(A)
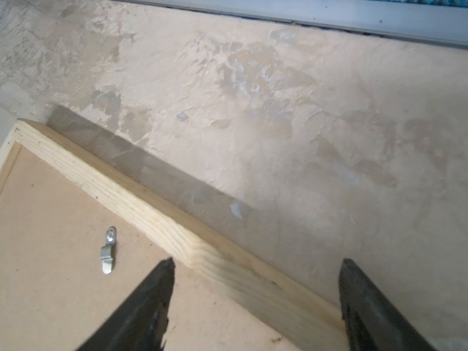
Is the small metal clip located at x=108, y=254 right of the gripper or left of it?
The side of the gripper that the small metal clip located at x=108, y=254 is on is the left.

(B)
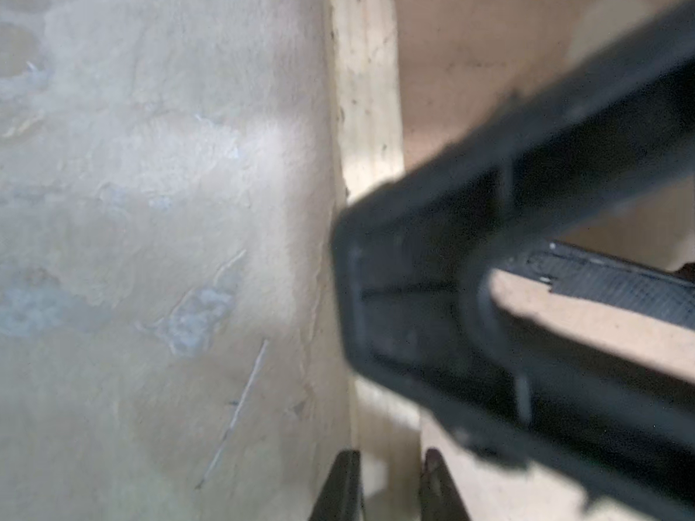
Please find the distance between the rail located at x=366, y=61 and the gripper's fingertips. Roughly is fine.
The rail located at x=366, y=61 lies roughly 4 in from the fingertips.

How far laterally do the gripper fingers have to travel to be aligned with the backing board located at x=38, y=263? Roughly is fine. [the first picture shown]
The off-center distance of the backing board located at x=38, y=263 from the gripper centerline is 6 in to the left.

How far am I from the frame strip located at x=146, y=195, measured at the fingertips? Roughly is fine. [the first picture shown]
The distance separating the frame strip located at x=146, y=195 from the fingertips is 3 in.

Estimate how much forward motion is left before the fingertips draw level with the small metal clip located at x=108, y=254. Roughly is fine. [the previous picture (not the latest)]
The approach-axis offset between the TCP and the small metal clip located at x=108, y=254 is 2 in.

